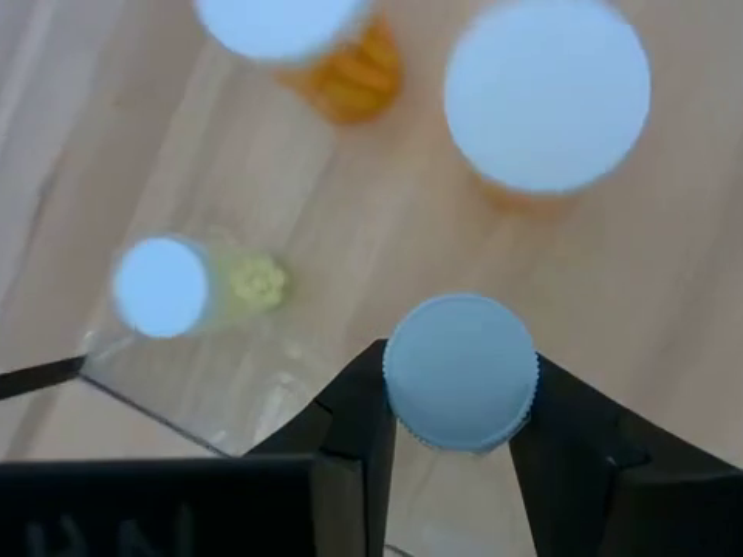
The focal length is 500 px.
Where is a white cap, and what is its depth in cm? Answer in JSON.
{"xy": [547, 76], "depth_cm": 10.9}
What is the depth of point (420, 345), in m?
0.087
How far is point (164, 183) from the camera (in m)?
0.242
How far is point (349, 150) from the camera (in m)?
0.184
